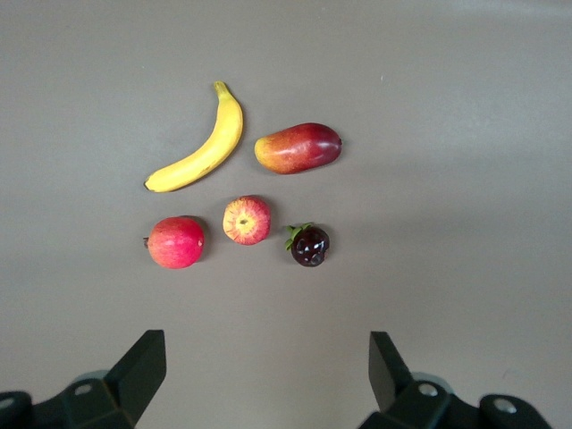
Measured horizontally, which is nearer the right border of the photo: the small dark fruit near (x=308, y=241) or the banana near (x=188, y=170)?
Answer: the small dark fruit
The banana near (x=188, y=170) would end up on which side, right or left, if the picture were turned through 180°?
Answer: right
